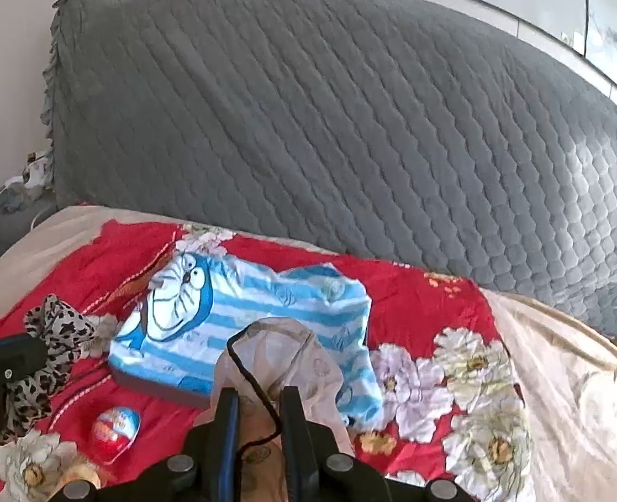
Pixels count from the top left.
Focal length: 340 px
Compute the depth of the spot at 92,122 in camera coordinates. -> 66.4 cm.
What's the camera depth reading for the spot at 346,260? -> 65.2 cm.
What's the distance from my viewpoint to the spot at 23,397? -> 11.3 cm.
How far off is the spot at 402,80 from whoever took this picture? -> 60.5 cm.
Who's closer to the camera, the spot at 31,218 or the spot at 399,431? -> The spot at 399,431.
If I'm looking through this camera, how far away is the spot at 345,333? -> 46.4 cm.
